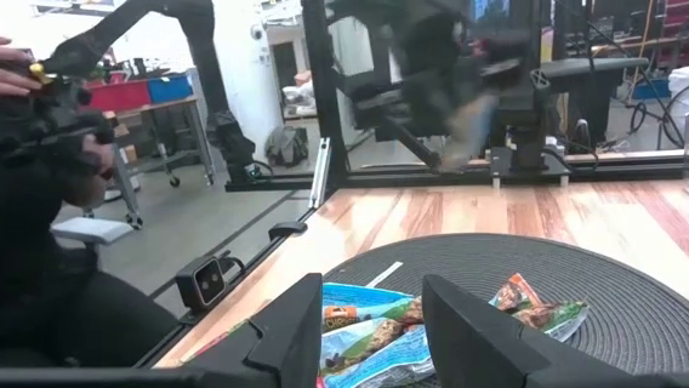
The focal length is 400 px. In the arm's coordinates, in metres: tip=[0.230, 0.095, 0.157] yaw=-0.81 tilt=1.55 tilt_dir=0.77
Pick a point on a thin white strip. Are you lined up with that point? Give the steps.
Thin white strip: pixel (385, 273)
Spot straight below the gripper: below the image
Error right in the image ≈ 0.028 m
Error up in the image ≈ 0.309 m
Image right, in the arm's axes = (cos(yaw), sin(yaw)) = (cos(-0.81), sin(-0.81)) = (0.689, -0.724)
Image up, in the arm's axes = (-sin(yaw), cos(yaw)) = (0.724, 0.689)
Move = error right · image right + error up · image up = 0.028 · (0.689, -0.724) + 0.309 · (0.724, 0.689) = (0.243, 0.193) m
New position = tip + move = (0.230, 0.095) + (0.243, 0.193) = (0.473, 0.288) m
Length of the move = √(0.243² + 0.193²) = 0.310 m
Lined up (within 0.02 m)? 0.310 ≥ 0.02, so no
